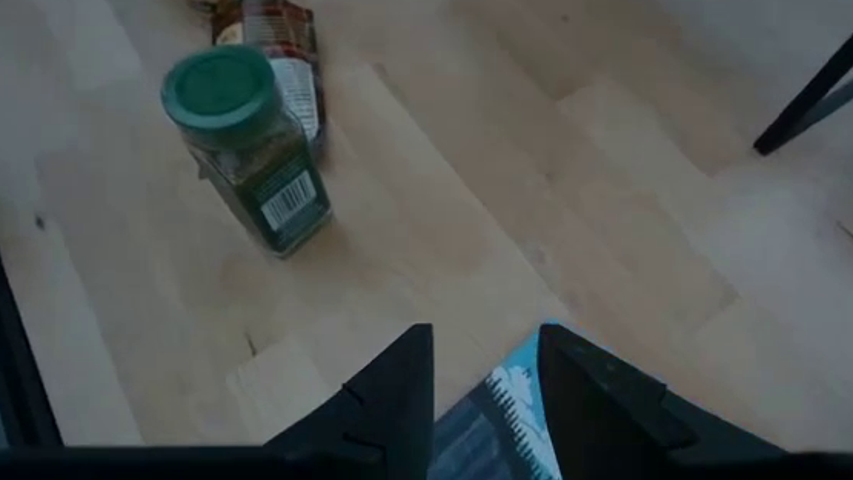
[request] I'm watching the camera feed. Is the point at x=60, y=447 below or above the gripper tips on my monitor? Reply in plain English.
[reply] In the picture, the point at x=60, y=447 is below the gripper tips.
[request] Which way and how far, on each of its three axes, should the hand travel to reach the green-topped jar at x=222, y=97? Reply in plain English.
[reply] Should be 97 mm left, 45 mm up and 112 mm forward.
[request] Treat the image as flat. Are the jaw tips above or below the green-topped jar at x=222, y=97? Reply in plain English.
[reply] In the image, the jaw tips are below the green-topped jar at x=222, y=97.
